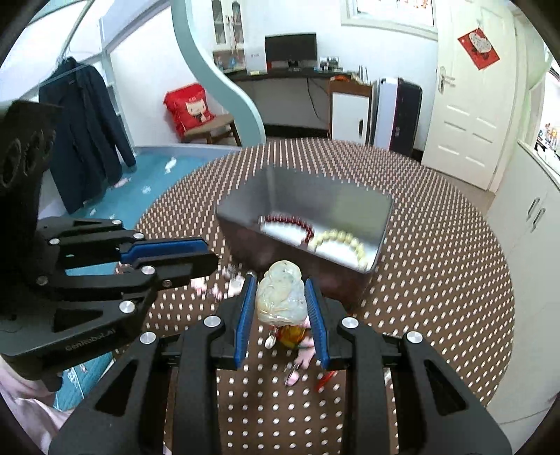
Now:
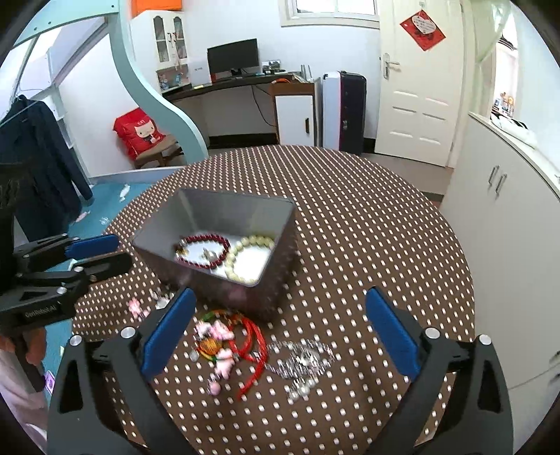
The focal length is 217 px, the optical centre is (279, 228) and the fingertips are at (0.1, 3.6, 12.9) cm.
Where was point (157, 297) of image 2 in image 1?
[229, 275]
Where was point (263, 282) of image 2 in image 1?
[370, 273]
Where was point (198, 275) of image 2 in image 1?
[290, 255]
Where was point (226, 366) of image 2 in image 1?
[308, 355]
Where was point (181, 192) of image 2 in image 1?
[269, 168]
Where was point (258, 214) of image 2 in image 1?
[346, 205]
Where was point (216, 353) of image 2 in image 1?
[299, 341]
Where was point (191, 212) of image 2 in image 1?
[274, 191]
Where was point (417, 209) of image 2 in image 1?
[474, 227]
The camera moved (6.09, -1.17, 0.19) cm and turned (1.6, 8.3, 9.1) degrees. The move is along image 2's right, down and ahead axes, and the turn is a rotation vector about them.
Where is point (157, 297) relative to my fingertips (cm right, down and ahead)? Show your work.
Match in image 1: (229, 275)
Lens distortion: too large to triangulate
Depth ~ 19.8 cm
Right of the camera ~ -13.2 cm
Down from the camera ~ 7.5 cm
Offset = (right, down, depth) - fingertips = (-13.2, 7.5, 19.8) - (0.1, 3.6, 12.9) = (-13.3, 3.9, 6.9) cm
Between the fingers? no
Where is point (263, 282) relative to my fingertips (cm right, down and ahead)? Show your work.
Match in image 1: (370, 273)
Lens distortion: too large to triangulate
Depth ~ 14.8 cm
Right of the camera ~ -1.2 cm
Down from the camera ~ 3.8 cm
Offset = (right, down, depth) - fingertips = (-1.2, 3.8, 14.8) - (0.1, 3.6, 12.9) = (-1.3, 0.2, 1.9) cm
Between the fingers? no
